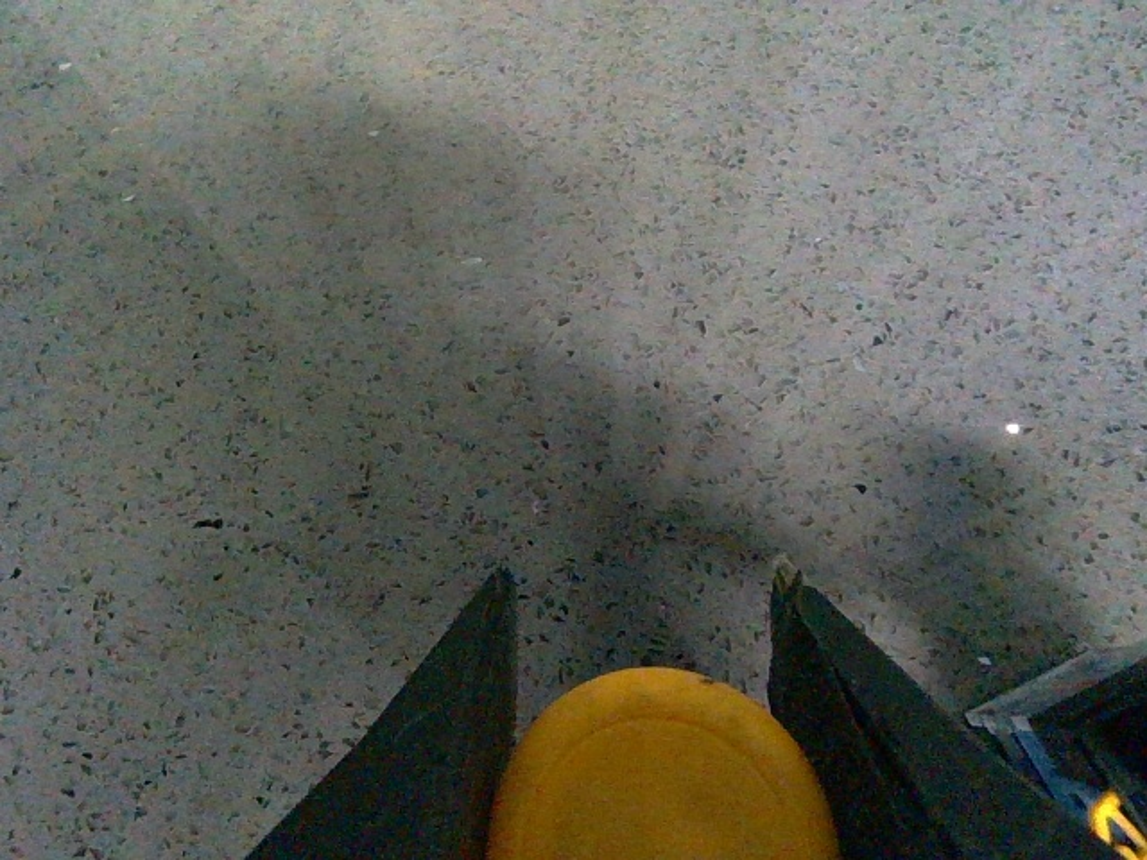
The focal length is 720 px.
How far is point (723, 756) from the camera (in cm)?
7.4
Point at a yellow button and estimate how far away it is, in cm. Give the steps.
Position in the image: (658, 773)
Opposite edges: (509, 763), (807, 763)
Apparent size = 807 - 509 = 298 px
Physical size: about 3.2 cm
Depth = focal length * physical size / apparent size = 720 * 3.2 / 298 = 7.7 cm
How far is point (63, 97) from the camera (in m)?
0.22
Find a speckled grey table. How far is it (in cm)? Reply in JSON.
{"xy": [540, 269], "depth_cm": 18.8}
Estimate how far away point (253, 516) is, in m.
0.16
